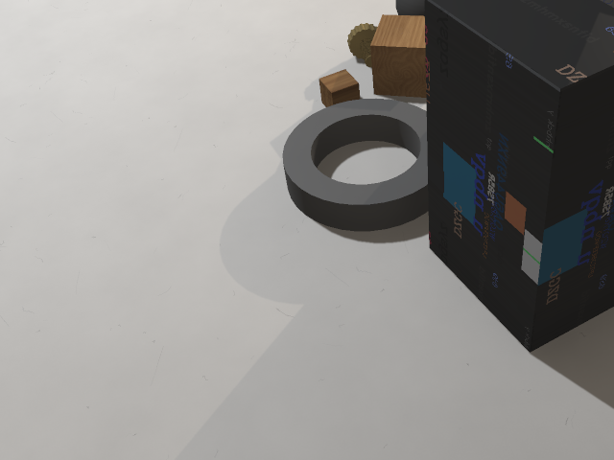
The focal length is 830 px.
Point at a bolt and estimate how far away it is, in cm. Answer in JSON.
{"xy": [362, 41], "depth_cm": 67.7}
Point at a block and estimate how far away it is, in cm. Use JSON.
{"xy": [339, 88], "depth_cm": 62.6}
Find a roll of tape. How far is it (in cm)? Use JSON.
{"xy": [358, 199], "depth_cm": 53.3}
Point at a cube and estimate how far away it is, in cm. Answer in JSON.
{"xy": [399, 57], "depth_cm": 62.4}
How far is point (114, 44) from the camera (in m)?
0.757
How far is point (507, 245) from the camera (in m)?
0.433
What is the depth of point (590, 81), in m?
0.345
